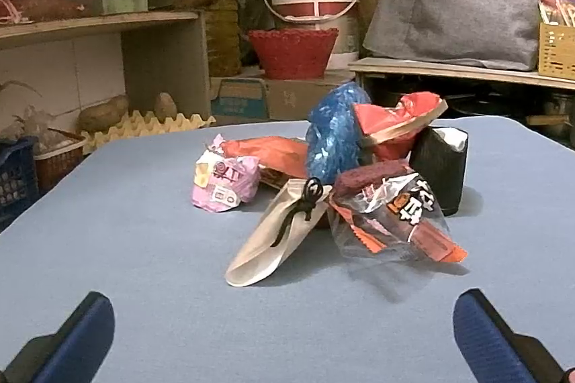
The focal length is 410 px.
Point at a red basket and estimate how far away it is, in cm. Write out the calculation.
Pixel: (293, 53)
Edge pixels: (257, 53), (330, 53)
Span in pixels = 330 - 257 = 73 px
Physical span ~ 18.0 cm
Distance = focal length * physical span / span in pixels = 410 * 18.0 / 73 = 101.1 cm
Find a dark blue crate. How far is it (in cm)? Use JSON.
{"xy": [5, 192], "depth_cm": 51.5}
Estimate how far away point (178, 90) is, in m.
1.021
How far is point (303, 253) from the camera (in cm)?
31.6
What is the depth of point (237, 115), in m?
1.009
